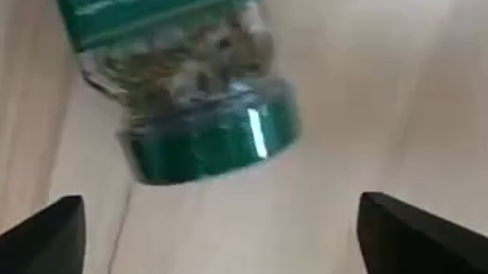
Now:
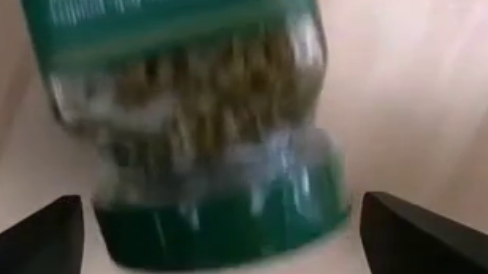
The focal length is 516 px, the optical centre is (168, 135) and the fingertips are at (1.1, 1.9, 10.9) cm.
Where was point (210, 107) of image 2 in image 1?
[192, 65]
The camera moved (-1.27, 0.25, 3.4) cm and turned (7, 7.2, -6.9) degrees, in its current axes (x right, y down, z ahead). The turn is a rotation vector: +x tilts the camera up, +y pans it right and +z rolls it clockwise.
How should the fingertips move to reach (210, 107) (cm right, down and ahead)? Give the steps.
Same point in image 1: (192, 65)
Lens distortion: small
Corrected for the turn = (192, 65) rotated by (-7, -7.2, 6.9) degrees = (132, 128)
Disparity in x = 132 − 210 = -78 px
Pixels from centre = 132 − 168 = -36 px
Depth = (focal length × move right − pixels from centre × move ahead) ÷ disparity = (516 × (-1.27) − (-36) × 3.4) ÷ (-78) = (-655.32 − (-122.4)) ÷ (-78) = -532.92 ÷ (-78) = 6.8 cm
Right of the camera = (x − centre x) × depth ÷ focal length = (210 − 168) × 6.8 ÷ 516 = 0.6 cm
Down from the camera = (y − centre y) × depth ÷ focal length = (107 − 135) × 6.8 ÷ 516 = -0.4 cm
From the fingertips = (right, down, depth) − fingertips = (0.6, -0.4, 6.8) − (1.1, 1.9, 10.9) = (-0.5, -2.3, -4.1) cm
Between the fingers? no
